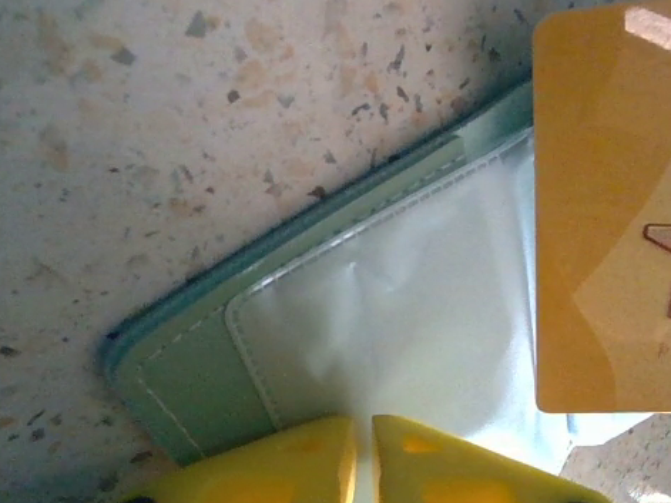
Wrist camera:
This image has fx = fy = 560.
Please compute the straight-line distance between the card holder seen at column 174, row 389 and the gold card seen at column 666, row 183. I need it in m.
Looks like 0.073 m.

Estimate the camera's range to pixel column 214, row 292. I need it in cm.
I'd say 7.0 cm.

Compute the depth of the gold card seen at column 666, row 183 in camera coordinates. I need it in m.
Its depth is about 0.076 m.

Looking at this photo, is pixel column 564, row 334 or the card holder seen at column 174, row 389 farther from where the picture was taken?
Farther: pixel column 564, row 334

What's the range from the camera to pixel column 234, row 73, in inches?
Close to 2.5 in.

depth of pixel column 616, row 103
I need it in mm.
The depth is 72 mm.

